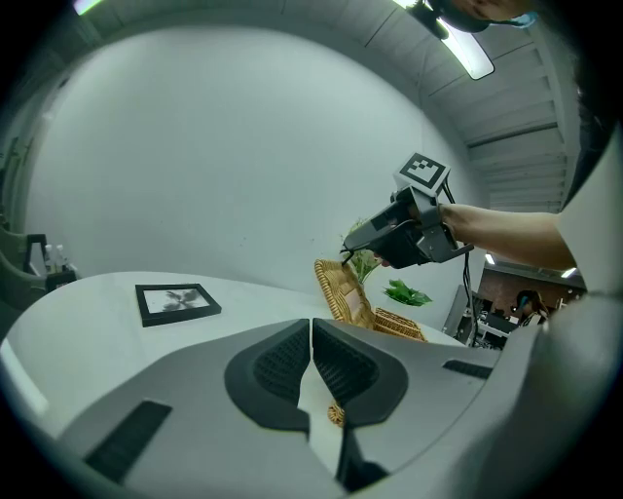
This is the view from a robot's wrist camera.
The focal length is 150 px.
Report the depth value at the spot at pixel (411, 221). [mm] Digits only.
187

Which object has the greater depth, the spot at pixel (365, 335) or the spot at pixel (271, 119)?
spot at pixel (271, 119)

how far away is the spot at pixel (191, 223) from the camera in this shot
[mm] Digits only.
455

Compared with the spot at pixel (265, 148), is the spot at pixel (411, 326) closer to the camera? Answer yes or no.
Yes

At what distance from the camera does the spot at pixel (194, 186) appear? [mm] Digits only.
443

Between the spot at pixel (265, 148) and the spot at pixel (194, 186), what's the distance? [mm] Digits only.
311

